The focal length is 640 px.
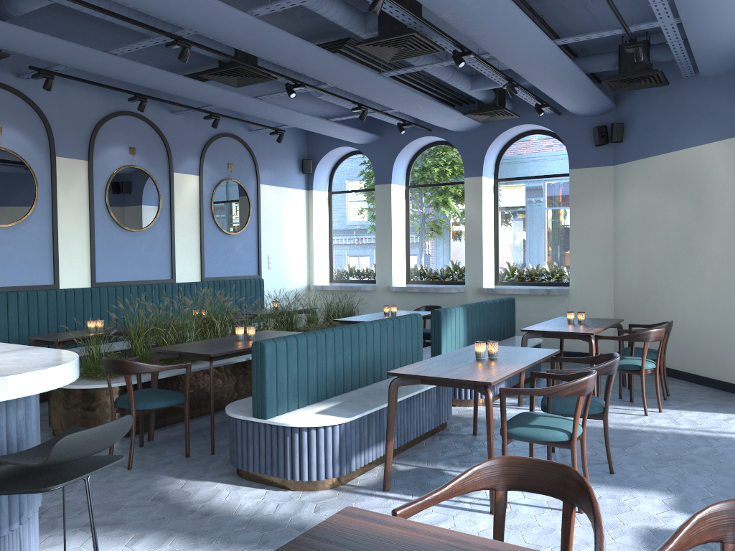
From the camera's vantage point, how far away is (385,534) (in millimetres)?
1663

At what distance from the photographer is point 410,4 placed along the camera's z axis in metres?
5.66

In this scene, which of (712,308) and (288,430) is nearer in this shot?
(288,430)

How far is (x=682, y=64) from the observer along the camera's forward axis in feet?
22.2

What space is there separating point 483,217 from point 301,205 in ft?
10.9

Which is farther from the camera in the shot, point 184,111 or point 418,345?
point 184,111

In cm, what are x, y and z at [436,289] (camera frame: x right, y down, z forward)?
(105, 22, 979)

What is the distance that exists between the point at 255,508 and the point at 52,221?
5.03 m

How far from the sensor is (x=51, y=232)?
23.9ft

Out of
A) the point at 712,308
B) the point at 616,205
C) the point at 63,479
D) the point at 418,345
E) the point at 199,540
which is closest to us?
the point at 63,479

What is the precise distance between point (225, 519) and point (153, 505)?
53cm

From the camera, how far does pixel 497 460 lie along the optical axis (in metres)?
2.19

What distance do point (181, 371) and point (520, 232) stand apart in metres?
6.01

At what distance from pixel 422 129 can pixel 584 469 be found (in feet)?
23.8

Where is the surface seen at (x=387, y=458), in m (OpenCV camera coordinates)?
(0.12, 1.15, 4.01)

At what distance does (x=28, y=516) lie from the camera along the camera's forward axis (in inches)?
98.5

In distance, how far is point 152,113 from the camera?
850 centimetres

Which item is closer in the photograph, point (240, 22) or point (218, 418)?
point (240, 22)

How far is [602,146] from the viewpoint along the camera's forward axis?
8.73 metres

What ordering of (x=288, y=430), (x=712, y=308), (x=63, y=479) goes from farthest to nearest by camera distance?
(x=712, y=308)
(x=288, y=430)
(x=63, y=479)

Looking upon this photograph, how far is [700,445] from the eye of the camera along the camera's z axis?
490cm

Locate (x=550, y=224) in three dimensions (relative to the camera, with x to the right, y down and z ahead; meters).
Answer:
(2.78, -0.77, 9.63)

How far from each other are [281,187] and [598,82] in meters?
5.19
